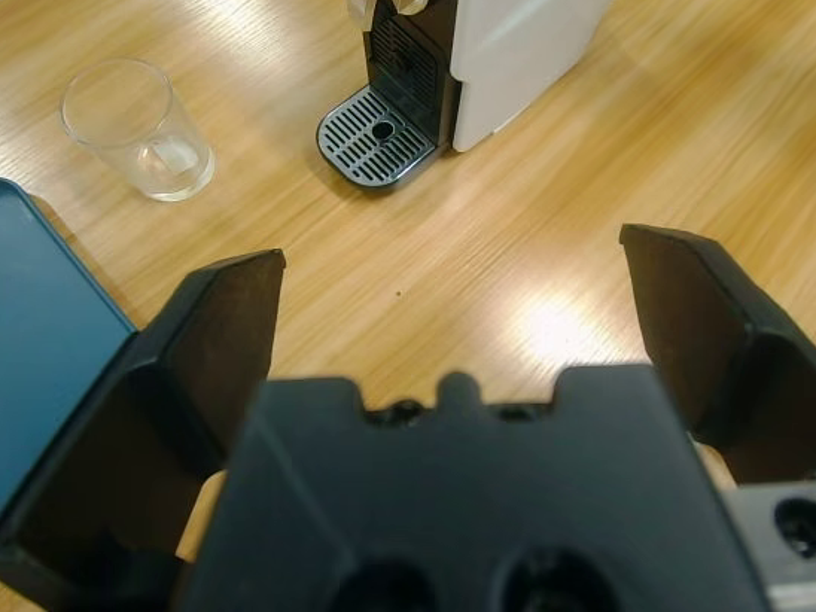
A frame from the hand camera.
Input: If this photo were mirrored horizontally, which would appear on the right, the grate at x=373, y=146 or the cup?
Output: the cup
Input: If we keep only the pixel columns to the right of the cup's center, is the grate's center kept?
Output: yes
